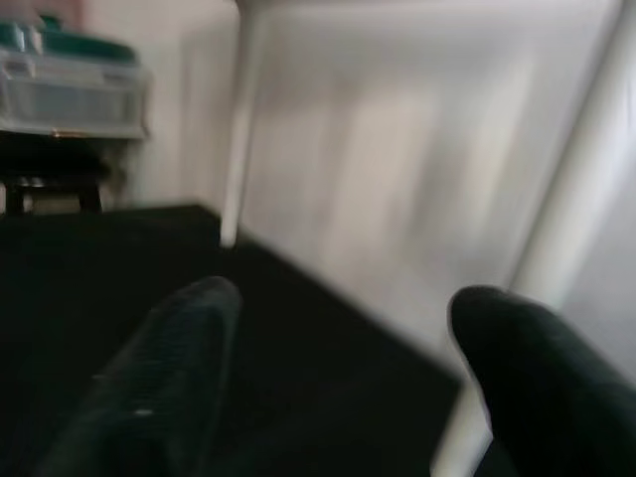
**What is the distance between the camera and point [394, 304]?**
55.8 cm

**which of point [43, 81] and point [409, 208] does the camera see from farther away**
point [43, 81]

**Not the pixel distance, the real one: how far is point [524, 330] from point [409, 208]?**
45.2 cm

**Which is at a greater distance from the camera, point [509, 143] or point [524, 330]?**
point [509, 143]

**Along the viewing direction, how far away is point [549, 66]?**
38.2 cm

